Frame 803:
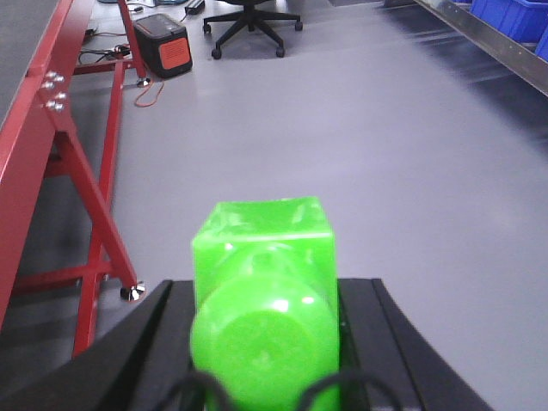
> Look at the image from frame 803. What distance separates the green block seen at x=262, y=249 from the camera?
9.6cm
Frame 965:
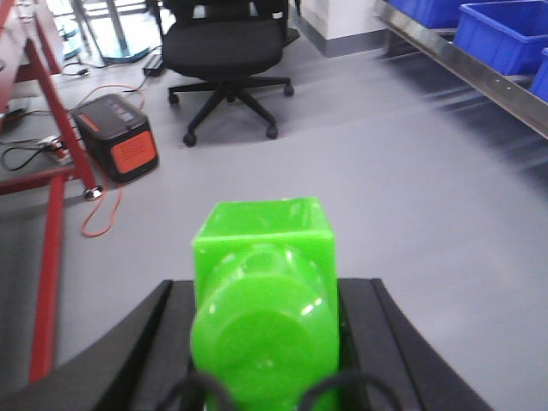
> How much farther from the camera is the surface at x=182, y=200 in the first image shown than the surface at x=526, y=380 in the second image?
51.8cm
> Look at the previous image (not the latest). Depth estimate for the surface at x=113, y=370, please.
7.6cm
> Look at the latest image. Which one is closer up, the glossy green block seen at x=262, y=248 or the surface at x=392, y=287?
the glossy green block seen at x=262, y=248
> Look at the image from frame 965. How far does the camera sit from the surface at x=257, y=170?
181.1cm
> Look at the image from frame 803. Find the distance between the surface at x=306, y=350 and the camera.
8.4cm
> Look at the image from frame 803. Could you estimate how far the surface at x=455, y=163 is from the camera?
179.3cm
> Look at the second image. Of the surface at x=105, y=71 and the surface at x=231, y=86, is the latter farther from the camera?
no
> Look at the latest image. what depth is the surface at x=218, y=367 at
8.5cm
